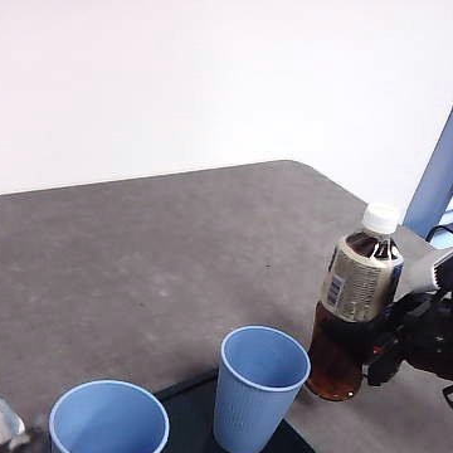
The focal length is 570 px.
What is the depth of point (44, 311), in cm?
66.0
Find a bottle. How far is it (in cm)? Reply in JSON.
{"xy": [360, 283], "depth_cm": 52.2}
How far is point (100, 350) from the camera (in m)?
0.64
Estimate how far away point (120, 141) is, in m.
0.92
